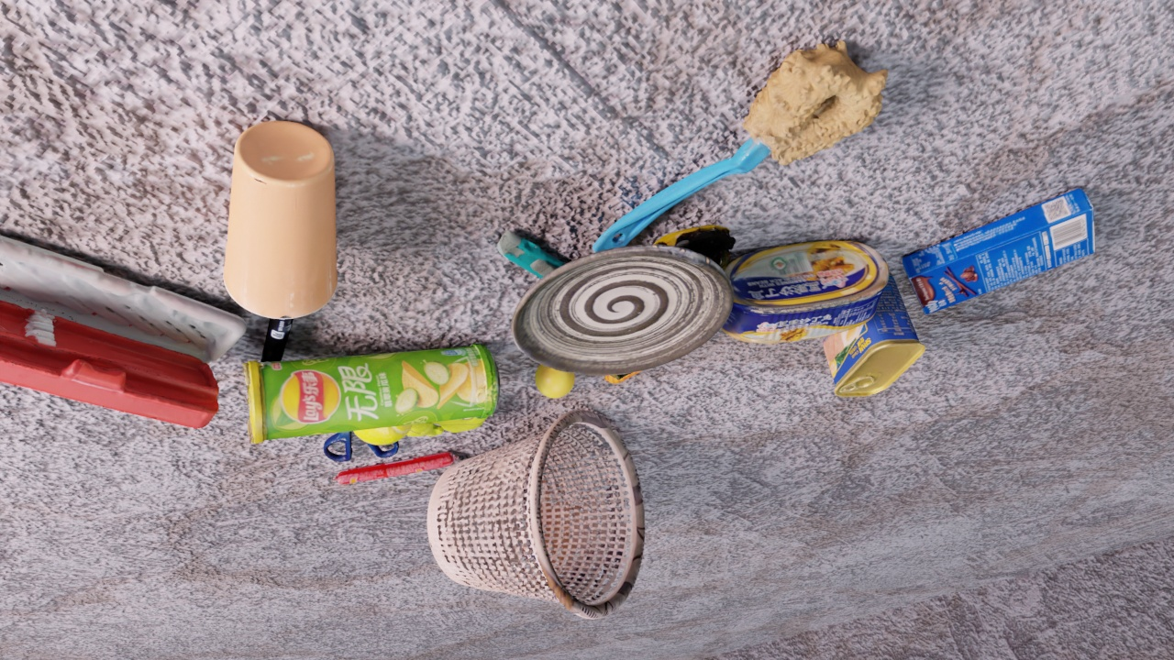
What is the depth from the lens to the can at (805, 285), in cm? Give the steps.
Edge pixels: (733, 299), (887, 281)
Real size parallel to the image plane ≈ 13.6 cm
Size in the image = √((887 − 733)² + (299 − 281)²) = 155 px
Focal length ≈ 840 px
Distance = focal length × real size ÷ size in the image = 840 × 13.6 ÷ 155 = 73.7 cm
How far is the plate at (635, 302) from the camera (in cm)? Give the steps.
Edge pixels: (513, 337), (730, 284)
Real size parallel to the image plane ≈ 17.9 cm
Size in the image = √((730 − 513)² + (337 − 284)²) = 223 px
Distance = focal length × real size ÷ size in the image = 840 × 17.9 ÷ 223 = 67.4 cm
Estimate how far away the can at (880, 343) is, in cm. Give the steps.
Edge pixels: (834, 392), (910, 319)
Real size parallel to the image plane ≈ 10.2 cm
Size in the image = √((910 − 834)² + (392 − 319)²) = 105 px
Distance = focal length × real size ÷ size in the image = 840 × 10.2 ÷ 105 = 81.6 cm
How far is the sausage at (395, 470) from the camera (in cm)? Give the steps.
Edge pixels: (336, 479), (456, 457)
Real size parallel to the image plane ≈ 14.6 cm
Size in the image = √((456 − 336)² + (479 − 457)²) = 122 px
Distance = focal length × real size ÷ size in the image = 840 × 14.6 ÷ 122 = 100.5 cm
